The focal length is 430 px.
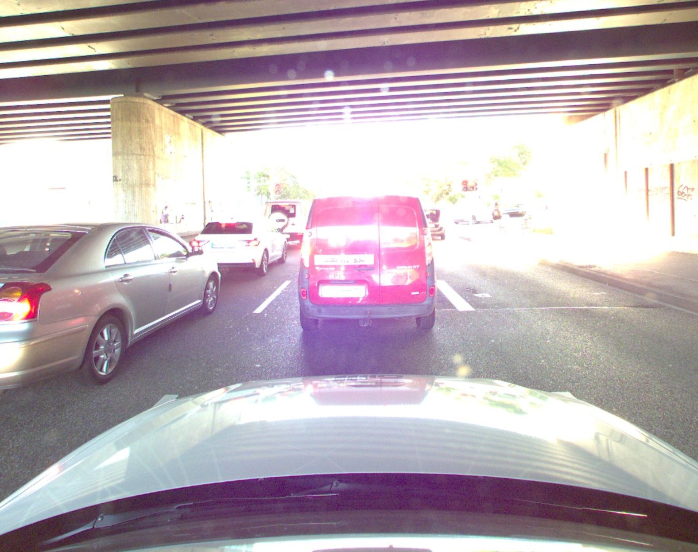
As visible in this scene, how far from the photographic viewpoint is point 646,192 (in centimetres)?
1254

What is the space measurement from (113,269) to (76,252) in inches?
15.1

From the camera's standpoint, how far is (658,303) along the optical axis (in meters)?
6.76

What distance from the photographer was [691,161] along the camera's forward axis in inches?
418

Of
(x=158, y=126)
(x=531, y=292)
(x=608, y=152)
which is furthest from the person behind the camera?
(x=608, y=152)

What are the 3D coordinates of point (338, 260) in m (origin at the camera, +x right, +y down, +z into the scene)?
(-0.12, -0.20, 5.22)

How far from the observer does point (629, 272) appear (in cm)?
869

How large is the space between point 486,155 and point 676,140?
192 feet

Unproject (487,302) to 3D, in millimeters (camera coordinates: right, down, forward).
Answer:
(2282, 404, 7143)

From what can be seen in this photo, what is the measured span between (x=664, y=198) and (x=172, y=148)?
15.1 meters

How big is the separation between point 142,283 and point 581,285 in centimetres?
775

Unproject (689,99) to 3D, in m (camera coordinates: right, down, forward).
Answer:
(8.88, -4.53, 10.36)

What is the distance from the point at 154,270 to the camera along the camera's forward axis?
4.89 meters

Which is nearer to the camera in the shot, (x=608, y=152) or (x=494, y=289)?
(x=494, y=289)

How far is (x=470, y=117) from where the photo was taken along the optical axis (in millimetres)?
17485

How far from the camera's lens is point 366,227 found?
518 cm

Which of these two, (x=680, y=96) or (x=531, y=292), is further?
(x=680, y=96)

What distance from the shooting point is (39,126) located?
59.0 ft

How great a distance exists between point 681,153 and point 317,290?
11.4m

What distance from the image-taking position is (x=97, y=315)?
3.89 meters

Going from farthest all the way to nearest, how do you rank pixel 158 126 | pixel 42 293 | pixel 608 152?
pixel 608 152
pixel 158 126
pixel 42 293

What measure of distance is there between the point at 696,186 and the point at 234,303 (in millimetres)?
11595

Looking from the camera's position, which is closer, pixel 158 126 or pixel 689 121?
pixel 689 121
